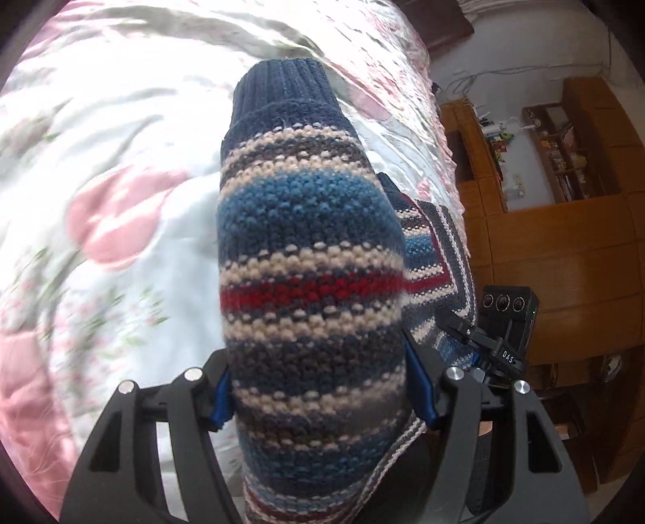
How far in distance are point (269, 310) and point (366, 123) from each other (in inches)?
16.63

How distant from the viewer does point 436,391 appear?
0.233 feet

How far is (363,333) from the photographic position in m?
0.08

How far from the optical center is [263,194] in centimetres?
8.3

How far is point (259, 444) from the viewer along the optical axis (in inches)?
2.84

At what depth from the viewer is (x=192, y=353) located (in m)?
0.12

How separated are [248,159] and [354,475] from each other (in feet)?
0.43

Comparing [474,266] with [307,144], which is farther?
[474,266]

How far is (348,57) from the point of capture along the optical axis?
1.308 ft

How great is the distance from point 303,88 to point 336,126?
34mm

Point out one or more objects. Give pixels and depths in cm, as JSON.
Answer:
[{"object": "bed", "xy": [121, 169], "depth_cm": 10.2}, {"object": "striped sweater", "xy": [311, 257], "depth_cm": 7.9}]

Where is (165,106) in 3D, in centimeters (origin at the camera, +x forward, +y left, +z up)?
(13.0, 12.1, 12.1)

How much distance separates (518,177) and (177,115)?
8.975 ft

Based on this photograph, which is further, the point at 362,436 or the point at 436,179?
the point at 436,179

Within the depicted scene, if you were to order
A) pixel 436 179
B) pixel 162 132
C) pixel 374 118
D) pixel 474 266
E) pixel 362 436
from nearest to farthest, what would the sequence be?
pixel 362 436, pixel 162 132, pixel 374 118, pixel 436 179, pixel 474 266

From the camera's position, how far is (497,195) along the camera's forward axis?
1507mm

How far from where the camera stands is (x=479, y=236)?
158.8 cm

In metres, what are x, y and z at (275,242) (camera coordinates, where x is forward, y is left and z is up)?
(0.079, 0.016, 0.008)
